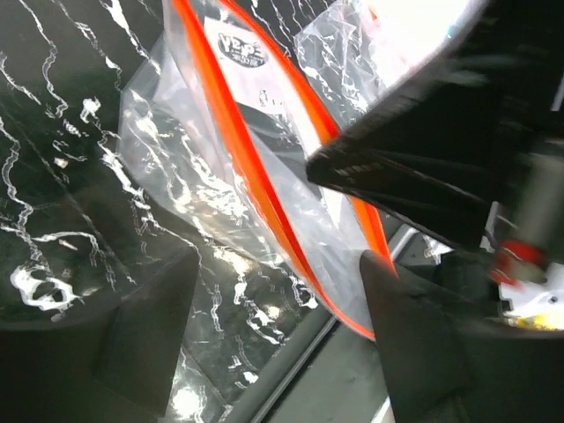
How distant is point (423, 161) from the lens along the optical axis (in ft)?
0.39

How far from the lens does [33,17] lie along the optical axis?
0.895ft

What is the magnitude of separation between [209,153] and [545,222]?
0.990ft

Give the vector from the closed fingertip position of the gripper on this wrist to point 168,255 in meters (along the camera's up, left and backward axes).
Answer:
(-0.017, 0.100, -0.155)

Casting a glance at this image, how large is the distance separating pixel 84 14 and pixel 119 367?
1.086 ft

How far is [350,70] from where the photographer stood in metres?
0.51

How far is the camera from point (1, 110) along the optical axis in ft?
0.82

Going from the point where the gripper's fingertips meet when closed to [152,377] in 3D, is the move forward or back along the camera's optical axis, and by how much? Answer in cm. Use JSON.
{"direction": "back", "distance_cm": 5.0}

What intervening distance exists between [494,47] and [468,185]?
0.04 m

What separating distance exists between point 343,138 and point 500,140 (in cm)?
5.5

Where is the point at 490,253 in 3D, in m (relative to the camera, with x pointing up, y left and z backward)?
(-0.013, -0.068, -0.112)

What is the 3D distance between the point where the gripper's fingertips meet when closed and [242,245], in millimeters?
206

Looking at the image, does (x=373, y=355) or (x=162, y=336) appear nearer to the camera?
(x=162, y=336)

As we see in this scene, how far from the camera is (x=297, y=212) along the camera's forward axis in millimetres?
398

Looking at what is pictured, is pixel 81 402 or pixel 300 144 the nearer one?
pixel 81 402

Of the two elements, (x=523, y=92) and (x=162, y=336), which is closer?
(x=523, y=92)

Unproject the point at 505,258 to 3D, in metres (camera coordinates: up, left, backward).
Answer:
(-0.013, -0.066, -0.102)

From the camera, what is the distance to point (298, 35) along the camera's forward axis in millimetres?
446

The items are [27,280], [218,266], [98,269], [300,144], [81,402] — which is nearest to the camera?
[81,402]

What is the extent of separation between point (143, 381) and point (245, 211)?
273 millimetres

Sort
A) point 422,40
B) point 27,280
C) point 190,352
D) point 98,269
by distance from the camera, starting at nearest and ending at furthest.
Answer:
point 27,280 < point 98,269 < point 190,352 < point 422,40

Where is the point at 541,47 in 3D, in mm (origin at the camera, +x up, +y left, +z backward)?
(38, -58, -76)

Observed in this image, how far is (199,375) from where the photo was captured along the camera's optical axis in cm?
30.1

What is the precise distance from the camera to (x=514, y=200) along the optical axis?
3.67 inches

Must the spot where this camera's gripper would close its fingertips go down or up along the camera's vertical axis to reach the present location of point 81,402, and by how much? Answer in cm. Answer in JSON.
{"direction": "down", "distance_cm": 1.9}

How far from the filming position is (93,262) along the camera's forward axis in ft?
0.88

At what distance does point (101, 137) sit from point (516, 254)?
0.30 meters
